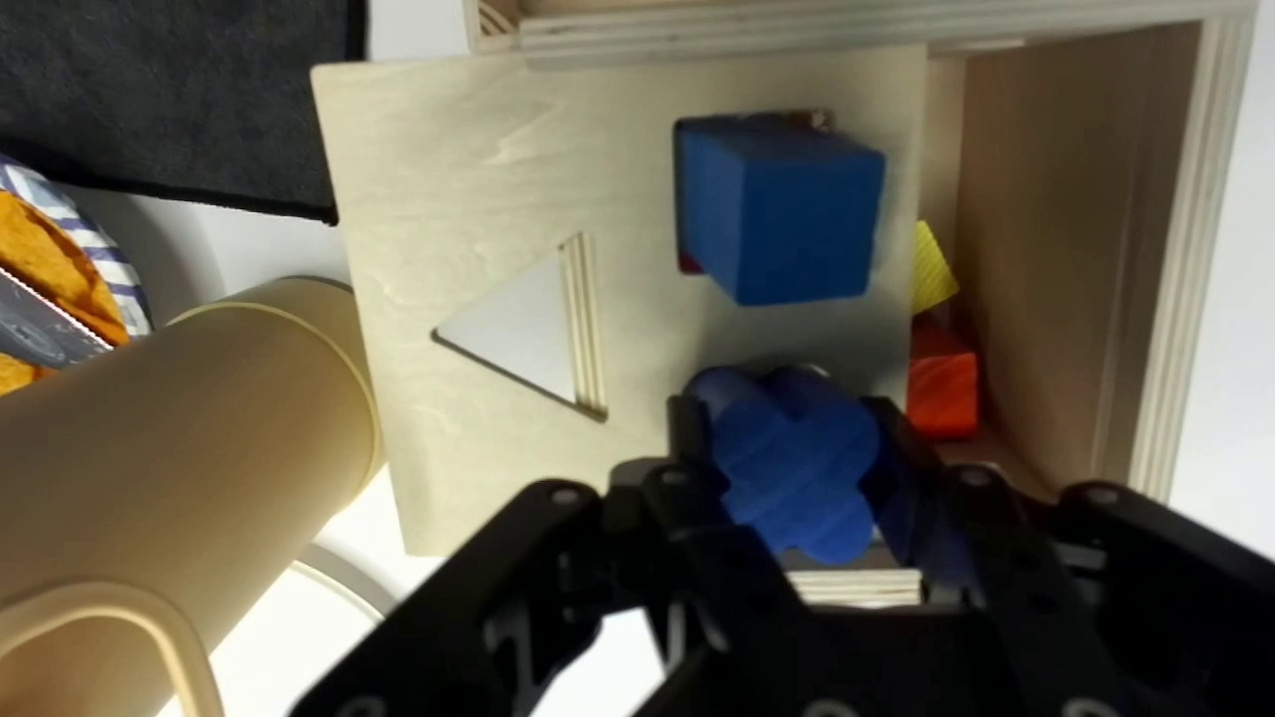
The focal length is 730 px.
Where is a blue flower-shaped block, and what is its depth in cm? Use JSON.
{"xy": [797, 458], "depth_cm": 14.2}
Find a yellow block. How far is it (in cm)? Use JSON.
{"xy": [931, 269], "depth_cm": 25.0}
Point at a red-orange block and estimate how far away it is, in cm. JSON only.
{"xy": [940, 392], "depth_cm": 23.6}
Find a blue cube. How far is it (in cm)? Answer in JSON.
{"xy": [797, 210], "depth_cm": 12.5}
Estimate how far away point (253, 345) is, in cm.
24.8
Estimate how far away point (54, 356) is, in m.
0.315
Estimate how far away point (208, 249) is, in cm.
31.3
